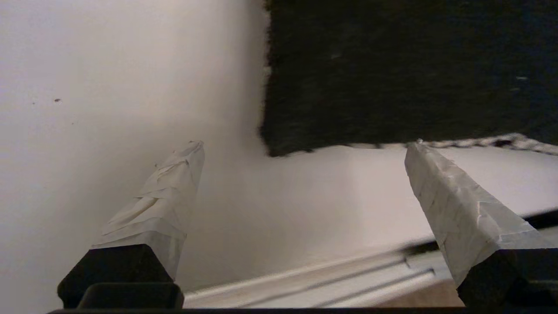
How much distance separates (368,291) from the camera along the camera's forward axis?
67.9cm

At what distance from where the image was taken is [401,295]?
2.532 feet

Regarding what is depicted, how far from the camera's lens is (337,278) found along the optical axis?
66.1cm
